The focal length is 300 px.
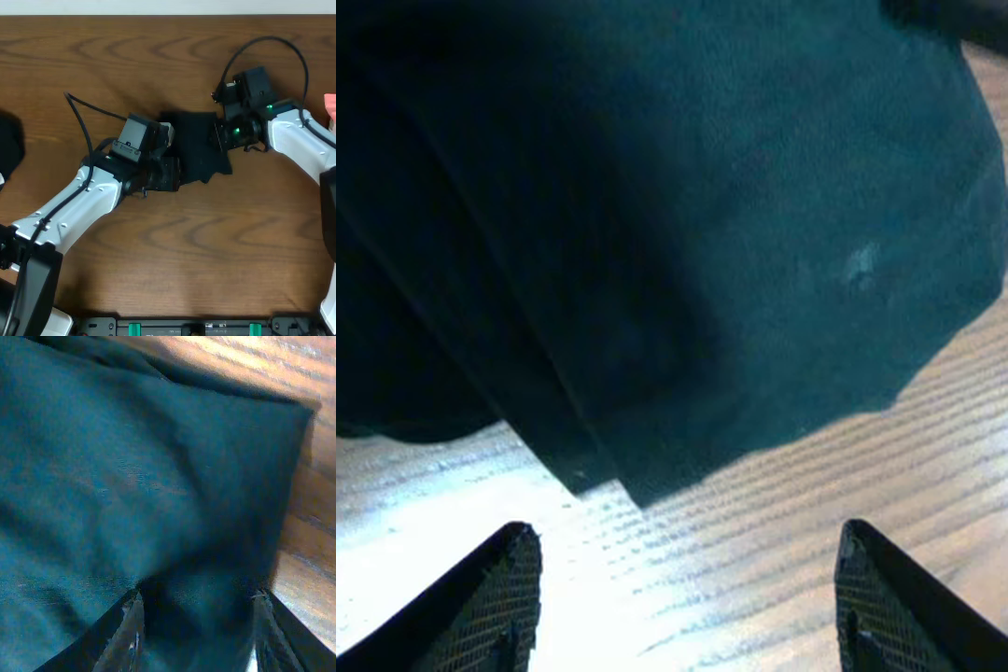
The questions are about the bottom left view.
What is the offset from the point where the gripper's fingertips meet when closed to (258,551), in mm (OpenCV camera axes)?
(25, -17, 18)

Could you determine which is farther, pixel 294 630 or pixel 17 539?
pixel 17 539

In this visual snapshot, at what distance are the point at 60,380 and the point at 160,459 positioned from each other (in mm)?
53

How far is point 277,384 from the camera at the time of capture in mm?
111

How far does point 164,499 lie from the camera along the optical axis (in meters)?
0.118

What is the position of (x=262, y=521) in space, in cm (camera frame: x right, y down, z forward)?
(3.6, 0.7, 11.1)

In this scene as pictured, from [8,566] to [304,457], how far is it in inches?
5.25

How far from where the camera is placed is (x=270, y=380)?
11.2 cm

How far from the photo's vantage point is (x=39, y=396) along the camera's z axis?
0.427 ft

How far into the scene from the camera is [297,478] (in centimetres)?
11.0

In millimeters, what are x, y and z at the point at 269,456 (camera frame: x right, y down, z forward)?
(37, -17, 108)

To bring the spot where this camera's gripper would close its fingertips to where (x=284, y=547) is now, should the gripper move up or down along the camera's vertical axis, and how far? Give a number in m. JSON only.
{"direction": "up", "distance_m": 0.018}

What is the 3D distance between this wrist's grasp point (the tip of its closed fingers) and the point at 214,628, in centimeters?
2.5

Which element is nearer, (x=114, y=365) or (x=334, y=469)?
(x=334, y=469)

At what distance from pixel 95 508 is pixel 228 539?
0.186ft

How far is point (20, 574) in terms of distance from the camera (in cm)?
14.1

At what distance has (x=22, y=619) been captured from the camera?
143mm

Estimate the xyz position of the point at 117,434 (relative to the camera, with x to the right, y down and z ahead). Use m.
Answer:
(-0.019, -0.027, 0.120)

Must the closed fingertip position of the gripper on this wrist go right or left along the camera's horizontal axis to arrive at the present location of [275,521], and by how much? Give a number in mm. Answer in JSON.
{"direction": "right", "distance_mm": 31}

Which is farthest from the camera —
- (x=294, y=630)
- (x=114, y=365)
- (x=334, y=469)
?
(x=114, y=365)

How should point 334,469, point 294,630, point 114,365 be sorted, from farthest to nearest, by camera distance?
point 114,365 → point 334,469 → point 294,630

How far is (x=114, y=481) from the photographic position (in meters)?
0.125

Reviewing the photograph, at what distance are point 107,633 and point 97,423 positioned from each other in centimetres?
8.2

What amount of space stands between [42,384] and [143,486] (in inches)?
2.34

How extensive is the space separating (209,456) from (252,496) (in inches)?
0.87

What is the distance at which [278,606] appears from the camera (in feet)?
0.263
